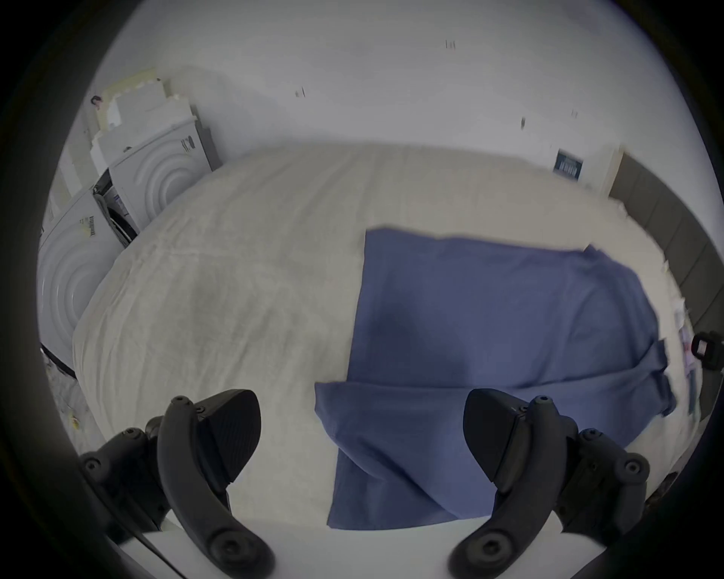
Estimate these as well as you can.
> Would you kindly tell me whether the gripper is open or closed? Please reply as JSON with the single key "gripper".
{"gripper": "open"}
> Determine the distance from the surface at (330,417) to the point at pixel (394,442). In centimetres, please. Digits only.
6
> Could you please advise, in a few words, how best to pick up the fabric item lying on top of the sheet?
Pinch an edge and lift gently.
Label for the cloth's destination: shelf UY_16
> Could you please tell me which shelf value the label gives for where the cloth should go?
The label gives the value UY_16.
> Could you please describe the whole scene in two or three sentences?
A bluish-purple cloth, partly folded over, lies on a wide surface covered with a cream-coloured sheet. Behind it is a white wall with a few small marks, and white panels with round, ringed patterns stand at the left. Two dark gripper fingers reach in from the bottom of the view.
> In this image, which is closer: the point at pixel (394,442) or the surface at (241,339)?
point at pixel (394,442)
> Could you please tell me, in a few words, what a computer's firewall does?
Filters network traffic.
